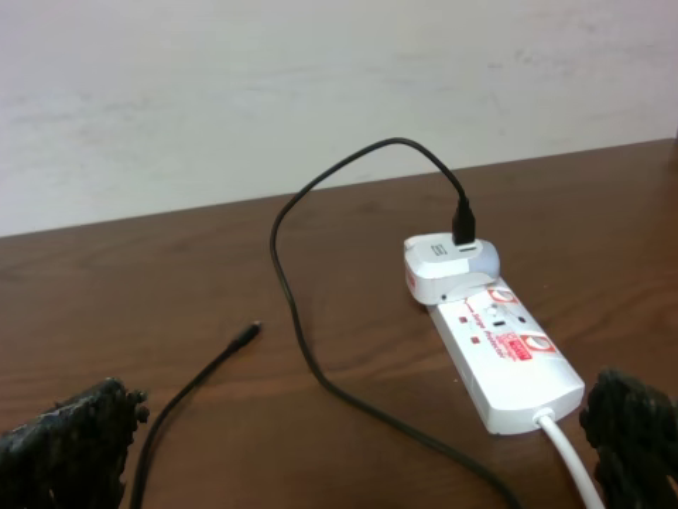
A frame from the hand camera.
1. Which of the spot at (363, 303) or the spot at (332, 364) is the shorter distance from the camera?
the spot at (332, 364)
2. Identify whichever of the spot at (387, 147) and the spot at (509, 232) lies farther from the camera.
the spot at (387, 147)
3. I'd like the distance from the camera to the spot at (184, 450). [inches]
11.6 in
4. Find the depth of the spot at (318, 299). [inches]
16.4 in
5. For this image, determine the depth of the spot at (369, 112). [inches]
22.8 in
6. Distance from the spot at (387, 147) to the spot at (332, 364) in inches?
14.0 in
